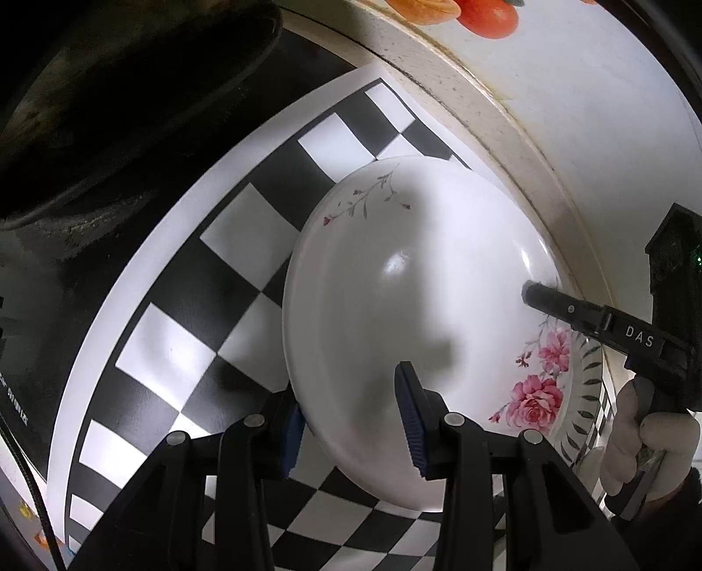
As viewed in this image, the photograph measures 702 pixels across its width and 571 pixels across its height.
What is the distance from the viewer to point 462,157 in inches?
9.61

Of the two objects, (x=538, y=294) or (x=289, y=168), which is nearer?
(x=289, y=168)

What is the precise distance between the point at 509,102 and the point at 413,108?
0.414 feet

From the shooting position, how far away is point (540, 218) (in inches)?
11.75

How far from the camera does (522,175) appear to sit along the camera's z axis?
269mm

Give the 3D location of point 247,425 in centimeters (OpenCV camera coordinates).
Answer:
(-3.4, 4.0, 7.3)

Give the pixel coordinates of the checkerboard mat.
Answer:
[184, 281]

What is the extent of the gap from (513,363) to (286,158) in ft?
0.76

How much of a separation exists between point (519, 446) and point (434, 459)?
2.9 centimetres

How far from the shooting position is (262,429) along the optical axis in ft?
0.24

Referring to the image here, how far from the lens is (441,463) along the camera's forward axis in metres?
0.07

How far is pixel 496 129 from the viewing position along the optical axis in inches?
9.62

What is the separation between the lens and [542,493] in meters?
0.04

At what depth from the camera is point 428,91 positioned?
24.9cm

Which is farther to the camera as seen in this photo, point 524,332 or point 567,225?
point 567,225

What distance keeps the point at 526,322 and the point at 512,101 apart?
0.25m

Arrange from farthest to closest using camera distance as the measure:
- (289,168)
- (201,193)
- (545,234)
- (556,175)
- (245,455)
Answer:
(545,234) → (556,175) → (289,168) → (201,193) → (245,455)

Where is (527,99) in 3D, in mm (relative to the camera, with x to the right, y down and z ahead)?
(195, -225, 194)
